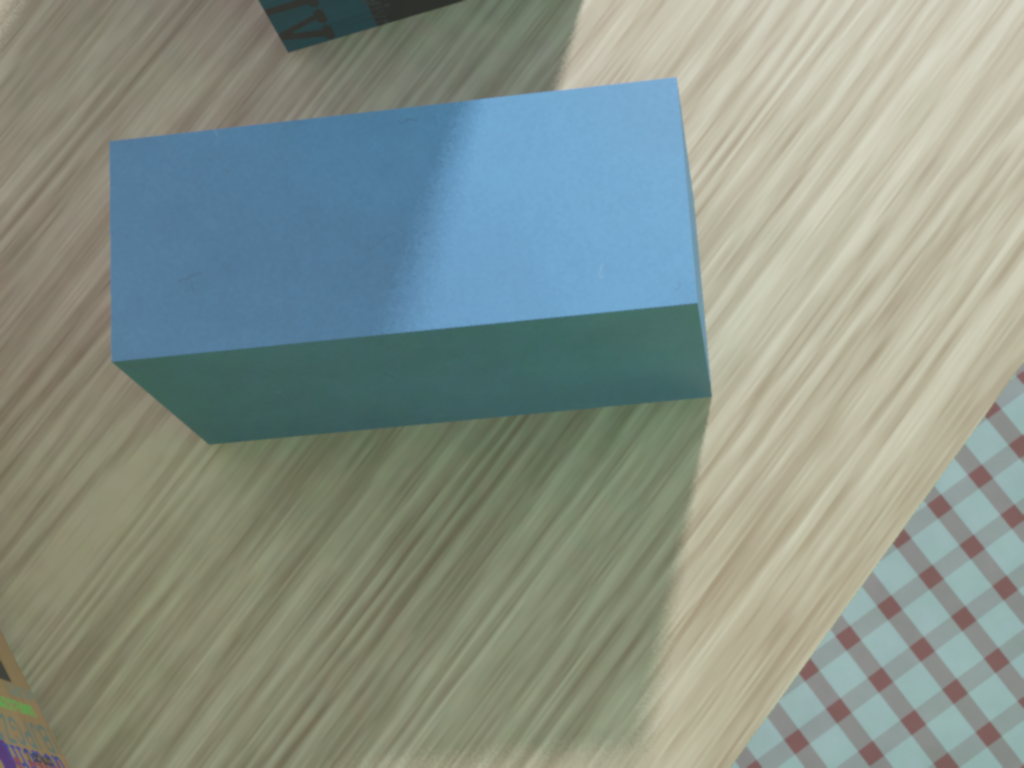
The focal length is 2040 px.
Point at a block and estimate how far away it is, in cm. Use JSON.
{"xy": [411, 264], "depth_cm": 31.9}
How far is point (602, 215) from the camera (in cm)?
31.7
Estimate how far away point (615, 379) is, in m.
0.35
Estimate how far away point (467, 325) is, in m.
0.32
